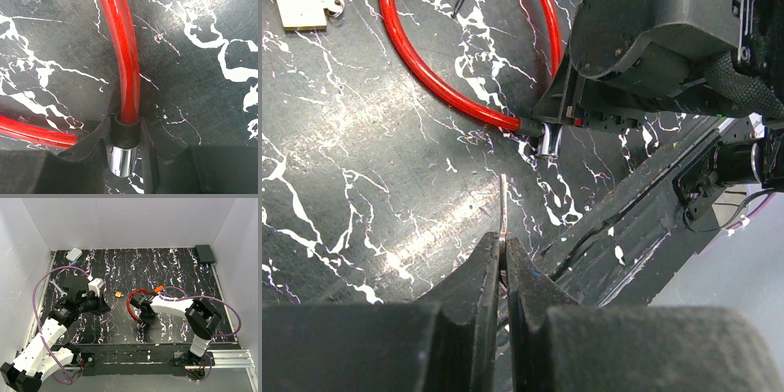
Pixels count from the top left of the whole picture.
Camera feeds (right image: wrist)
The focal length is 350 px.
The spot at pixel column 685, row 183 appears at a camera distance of 49.2cm.
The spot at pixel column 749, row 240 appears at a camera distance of 57.3cm.
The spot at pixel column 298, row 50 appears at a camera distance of 27.3cm.
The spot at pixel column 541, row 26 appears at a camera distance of 38.7cm.
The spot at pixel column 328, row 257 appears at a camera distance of 28.2cm.
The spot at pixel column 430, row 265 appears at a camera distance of 32.4cm.
